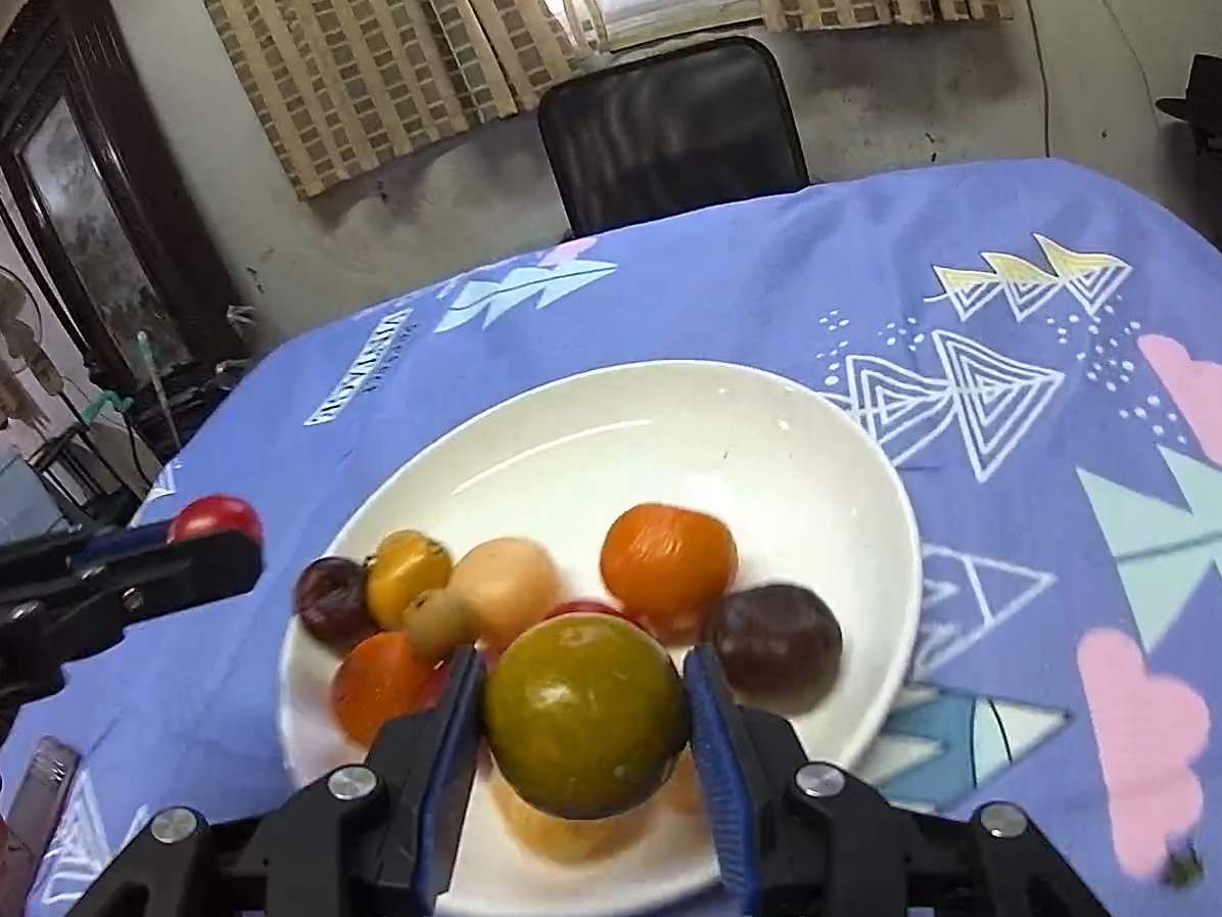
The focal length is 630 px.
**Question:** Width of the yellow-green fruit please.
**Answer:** 37mm

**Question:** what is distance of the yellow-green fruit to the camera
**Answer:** 100mm

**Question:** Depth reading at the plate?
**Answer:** 249mm

